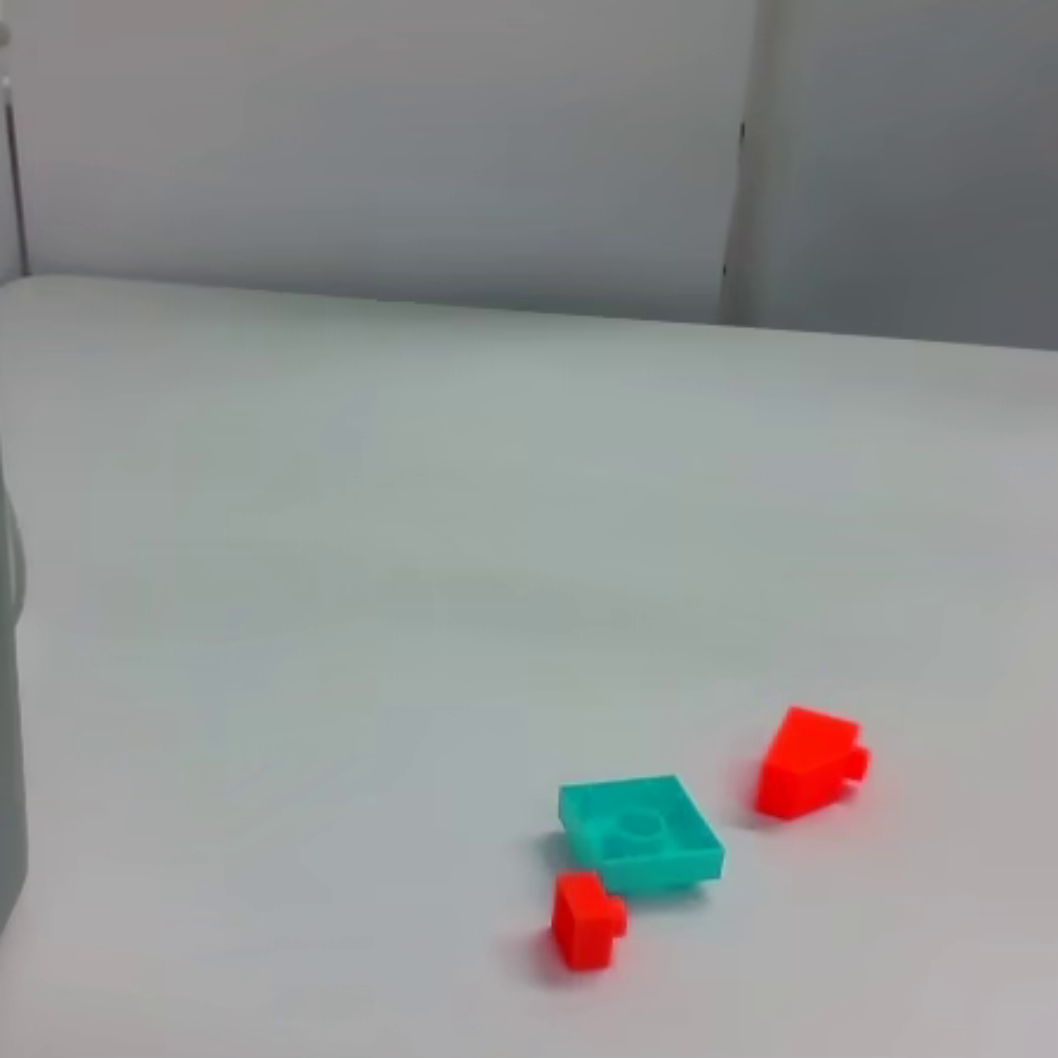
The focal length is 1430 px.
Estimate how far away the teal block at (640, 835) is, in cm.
34.7
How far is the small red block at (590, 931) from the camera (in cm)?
31.3
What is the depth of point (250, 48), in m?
0.759
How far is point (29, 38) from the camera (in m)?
0.769
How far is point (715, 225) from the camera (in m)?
0.776
